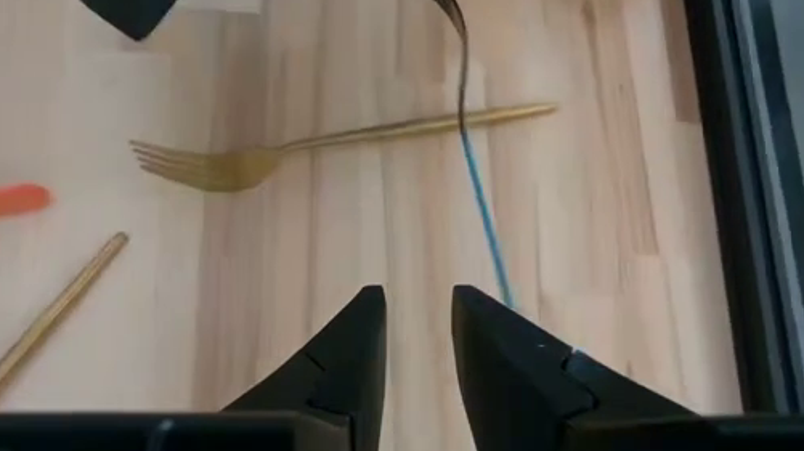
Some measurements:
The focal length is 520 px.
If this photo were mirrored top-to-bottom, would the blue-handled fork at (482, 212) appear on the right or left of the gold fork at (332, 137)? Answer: right
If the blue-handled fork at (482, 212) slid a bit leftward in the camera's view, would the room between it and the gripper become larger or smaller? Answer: smaller
